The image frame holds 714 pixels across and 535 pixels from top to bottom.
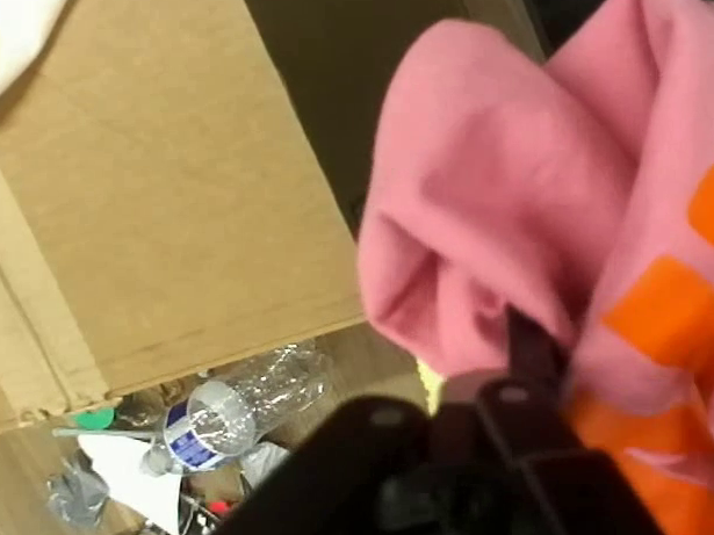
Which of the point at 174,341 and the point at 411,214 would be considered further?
the point at 174,341

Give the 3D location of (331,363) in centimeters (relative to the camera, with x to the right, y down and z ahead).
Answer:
(-1.9, 7.8, 70.5)

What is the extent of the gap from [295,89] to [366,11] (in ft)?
0.328

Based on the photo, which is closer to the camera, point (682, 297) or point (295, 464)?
point (295, 464)

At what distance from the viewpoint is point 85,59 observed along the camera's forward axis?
366 millimetres

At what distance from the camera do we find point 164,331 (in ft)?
1.324

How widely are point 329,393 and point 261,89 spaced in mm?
417

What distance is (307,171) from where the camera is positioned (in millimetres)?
345

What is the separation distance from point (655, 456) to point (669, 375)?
0.051ft

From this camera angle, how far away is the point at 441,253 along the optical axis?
0.494 feet

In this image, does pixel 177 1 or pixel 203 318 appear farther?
pixel 203 318

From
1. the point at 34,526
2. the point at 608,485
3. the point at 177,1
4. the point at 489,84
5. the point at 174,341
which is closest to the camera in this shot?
the point at 608,485

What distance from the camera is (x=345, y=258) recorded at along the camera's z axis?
352 millimetres

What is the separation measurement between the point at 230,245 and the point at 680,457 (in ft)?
0.848

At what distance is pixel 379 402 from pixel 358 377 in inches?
23.15

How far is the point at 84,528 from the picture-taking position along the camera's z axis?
0.908 meters

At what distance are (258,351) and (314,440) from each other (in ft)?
0.900

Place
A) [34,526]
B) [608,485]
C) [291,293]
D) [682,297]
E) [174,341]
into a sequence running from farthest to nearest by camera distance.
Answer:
1. [34,526]
2. [174,341]
3. [291,293]
4. [682,297]
5. [608,485]

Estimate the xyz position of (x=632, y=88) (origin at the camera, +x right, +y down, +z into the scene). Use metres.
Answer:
(0.054, -0.036, 0.162)

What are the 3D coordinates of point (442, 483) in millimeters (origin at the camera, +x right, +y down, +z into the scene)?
(12, 29, 116)

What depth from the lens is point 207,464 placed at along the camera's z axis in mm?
730

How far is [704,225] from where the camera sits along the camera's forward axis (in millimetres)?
133

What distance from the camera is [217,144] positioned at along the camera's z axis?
1.170ft
